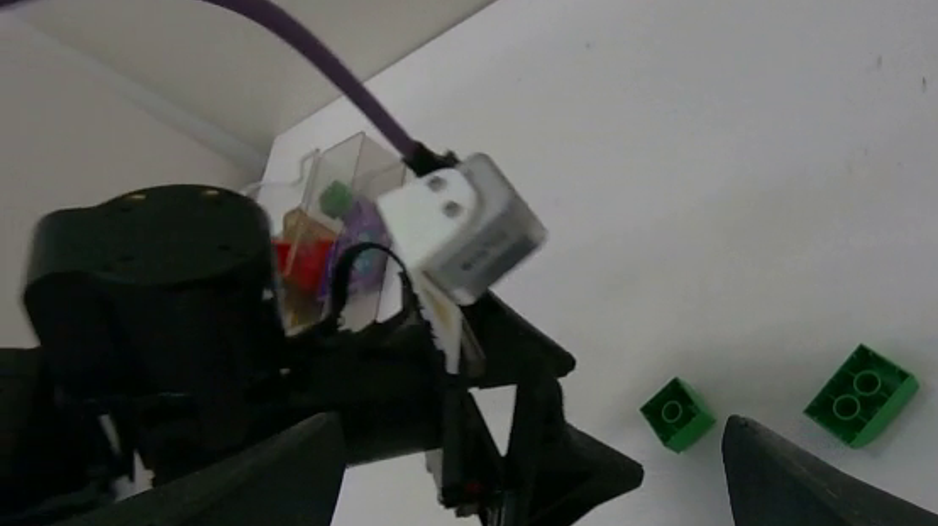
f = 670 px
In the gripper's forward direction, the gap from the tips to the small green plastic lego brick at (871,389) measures 0.12 m.
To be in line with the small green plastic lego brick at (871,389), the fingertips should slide 0.17 m right.
